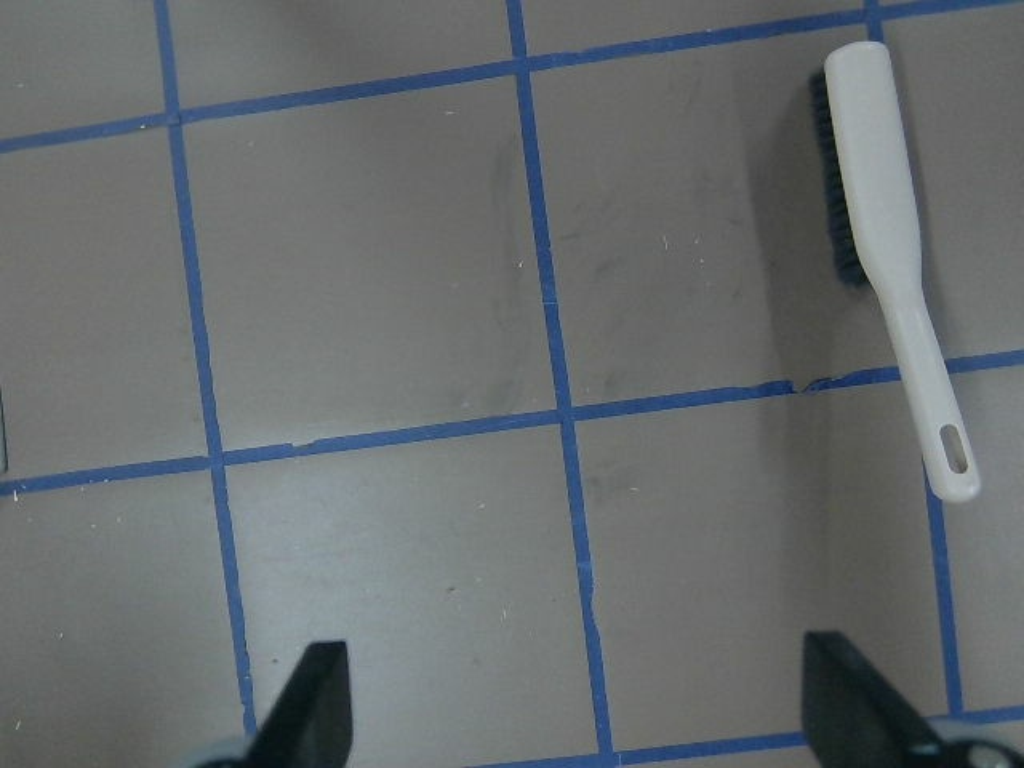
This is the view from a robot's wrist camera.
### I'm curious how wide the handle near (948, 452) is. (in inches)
approximately 0.9 inches

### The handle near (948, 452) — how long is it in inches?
approximately 4.9 inches

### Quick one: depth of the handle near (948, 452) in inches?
approximately 16.2 inches

